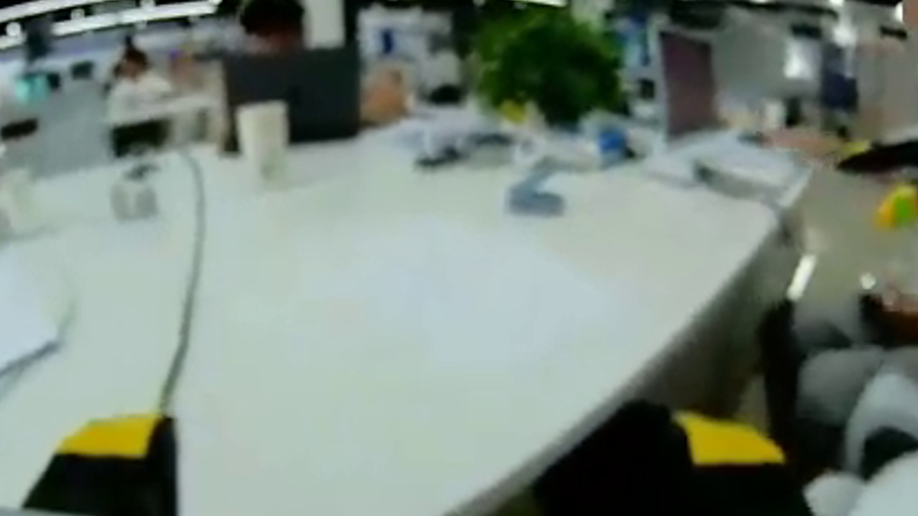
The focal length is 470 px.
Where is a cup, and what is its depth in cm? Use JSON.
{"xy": [261, 136], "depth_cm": 69.2}
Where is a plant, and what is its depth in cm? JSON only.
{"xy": [550, 63], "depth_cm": 80.0}
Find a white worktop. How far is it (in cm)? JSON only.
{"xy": [372, 343], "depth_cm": 33.4}
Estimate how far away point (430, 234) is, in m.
0.53
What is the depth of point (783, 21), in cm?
437.0
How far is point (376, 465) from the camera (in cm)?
22.2
